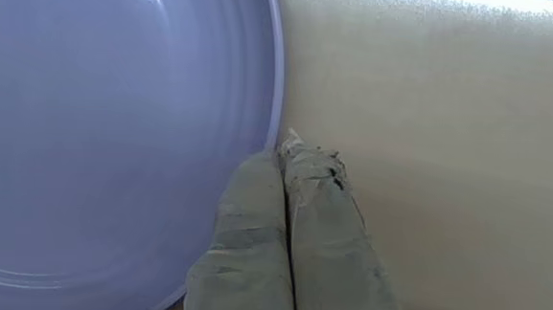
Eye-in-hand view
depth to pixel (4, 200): 9 inches
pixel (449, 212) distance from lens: 8 inches
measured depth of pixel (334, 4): 8 inches
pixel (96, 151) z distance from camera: 9 inches
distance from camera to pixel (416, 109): 8 inches
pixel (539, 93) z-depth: 8 inches
